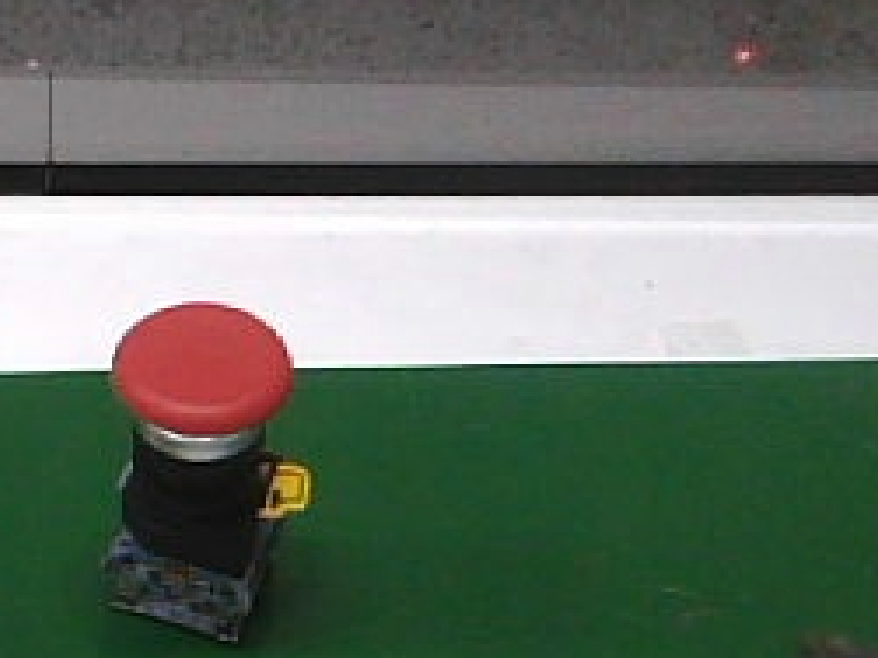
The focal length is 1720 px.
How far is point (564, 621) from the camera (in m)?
0.410
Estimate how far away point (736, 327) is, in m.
0.605
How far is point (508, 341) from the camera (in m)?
0.593
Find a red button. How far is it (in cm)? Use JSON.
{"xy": [201, 369], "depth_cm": 36.5}
